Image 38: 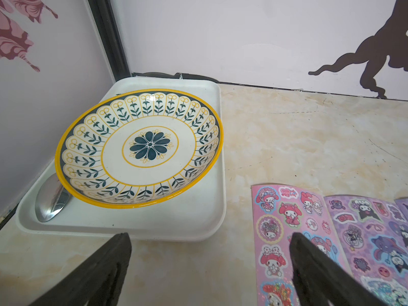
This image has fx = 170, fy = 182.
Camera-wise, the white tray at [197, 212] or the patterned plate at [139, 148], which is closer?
white tray
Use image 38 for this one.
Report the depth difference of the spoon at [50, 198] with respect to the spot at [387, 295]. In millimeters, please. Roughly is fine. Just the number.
39
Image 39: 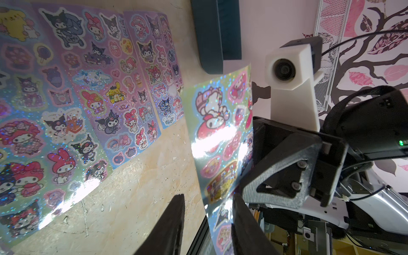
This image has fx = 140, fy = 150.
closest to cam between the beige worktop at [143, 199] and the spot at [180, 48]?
beige worktop at [143, 199]
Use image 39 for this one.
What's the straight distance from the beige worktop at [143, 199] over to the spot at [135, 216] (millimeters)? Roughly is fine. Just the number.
23
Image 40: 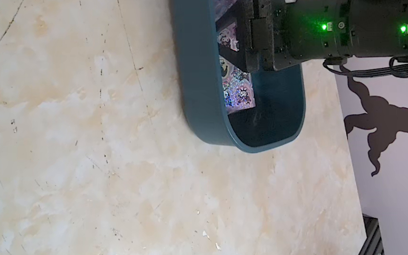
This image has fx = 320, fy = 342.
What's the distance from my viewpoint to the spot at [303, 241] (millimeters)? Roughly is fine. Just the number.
514
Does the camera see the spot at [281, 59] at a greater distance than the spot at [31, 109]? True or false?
true
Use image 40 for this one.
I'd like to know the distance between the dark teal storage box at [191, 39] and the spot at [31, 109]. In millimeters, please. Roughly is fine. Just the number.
154
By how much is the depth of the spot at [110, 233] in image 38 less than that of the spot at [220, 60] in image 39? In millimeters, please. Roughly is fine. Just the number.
152
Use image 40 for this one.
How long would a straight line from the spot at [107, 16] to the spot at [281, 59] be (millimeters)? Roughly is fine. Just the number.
164
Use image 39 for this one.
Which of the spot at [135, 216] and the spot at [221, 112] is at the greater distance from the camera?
spot at [135, 216]
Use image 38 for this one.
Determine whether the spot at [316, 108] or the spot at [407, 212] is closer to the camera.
spot at [407, 212]
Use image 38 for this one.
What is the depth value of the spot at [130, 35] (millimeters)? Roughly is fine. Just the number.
396
